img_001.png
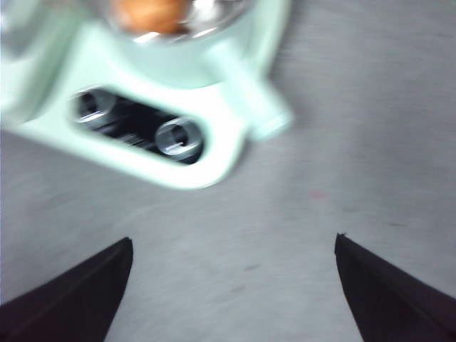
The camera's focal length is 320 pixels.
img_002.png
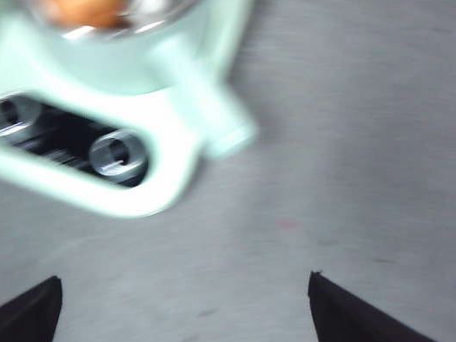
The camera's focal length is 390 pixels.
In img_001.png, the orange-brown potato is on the left.
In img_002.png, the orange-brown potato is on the left.
